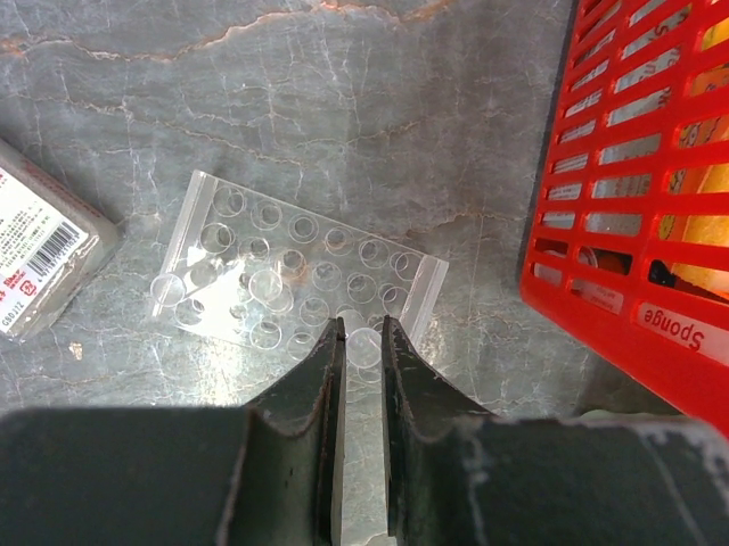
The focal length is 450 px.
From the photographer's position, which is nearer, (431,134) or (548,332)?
(431,134)

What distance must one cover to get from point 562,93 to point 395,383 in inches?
8.74

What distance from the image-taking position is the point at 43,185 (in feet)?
0.680

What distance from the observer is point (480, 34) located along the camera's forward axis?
0.829 ft

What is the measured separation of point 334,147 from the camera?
0.814ft

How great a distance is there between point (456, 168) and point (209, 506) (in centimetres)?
24.9

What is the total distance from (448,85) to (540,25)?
0.066 m

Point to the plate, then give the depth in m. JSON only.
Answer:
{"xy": [285, 273], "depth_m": 0.249}

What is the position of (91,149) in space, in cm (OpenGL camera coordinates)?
(-14.6, 6.5, -23.1)

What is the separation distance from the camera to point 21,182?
0.204 meters

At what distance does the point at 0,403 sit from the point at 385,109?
0.264 m

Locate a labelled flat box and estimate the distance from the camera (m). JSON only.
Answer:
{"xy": [40, 250], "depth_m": 0.208}

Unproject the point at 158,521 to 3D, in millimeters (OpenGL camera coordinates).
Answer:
(-14, -17, -30)

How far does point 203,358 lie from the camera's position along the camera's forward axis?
251mm

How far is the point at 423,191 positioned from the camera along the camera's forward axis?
25.8 cm

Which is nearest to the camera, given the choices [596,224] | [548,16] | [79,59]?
[596,224]

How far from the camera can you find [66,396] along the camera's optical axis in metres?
0.243

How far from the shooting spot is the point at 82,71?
22.7 cm

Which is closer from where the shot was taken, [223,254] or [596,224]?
[596,224]
